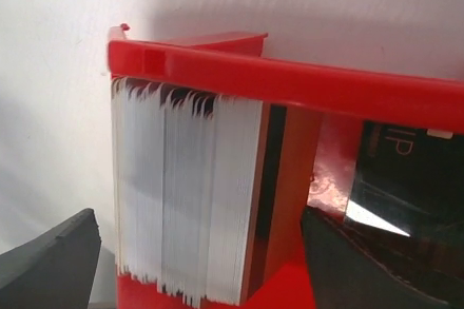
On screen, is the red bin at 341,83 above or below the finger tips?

above

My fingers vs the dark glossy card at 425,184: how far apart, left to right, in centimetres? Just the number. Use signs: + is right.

7.8

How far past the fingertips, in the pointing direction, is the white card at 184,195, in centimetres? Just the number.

0.7

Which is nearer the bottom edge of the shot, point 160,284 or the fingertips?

point 160,284

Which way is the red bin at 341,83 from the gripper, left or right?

right

